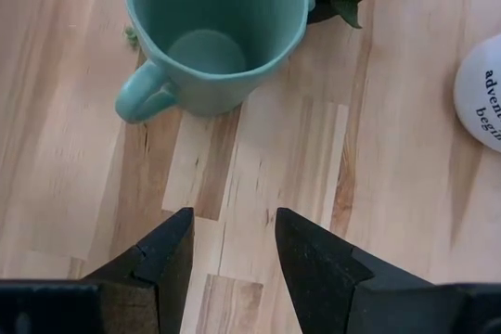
- claw alignment to the teal ceramic mug: Left: 0.7 centimetres, up: 6.9 centimetres
- remaining TCP advance to the teal ceramic mug: 16.0 centimetres
